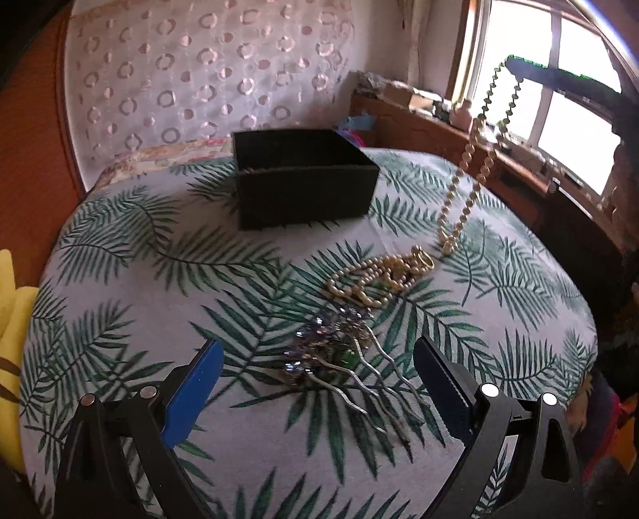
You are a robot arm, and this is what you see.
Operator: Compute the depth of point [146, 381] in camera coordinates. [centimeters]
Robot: About 11.2cm from the camera.
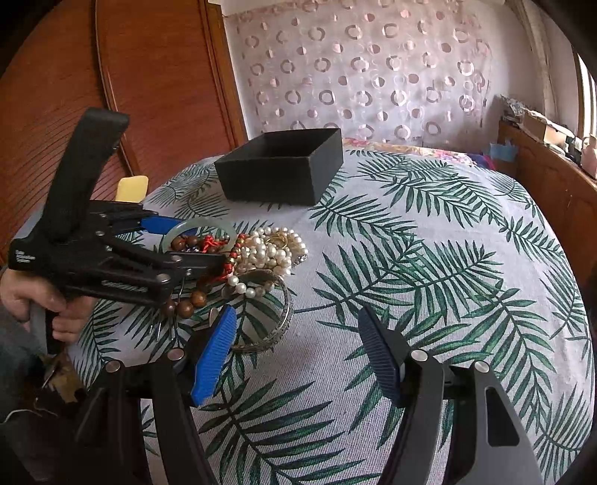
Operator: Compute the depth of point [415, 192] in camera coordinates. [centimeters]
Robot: About 23.9cm from the camera.
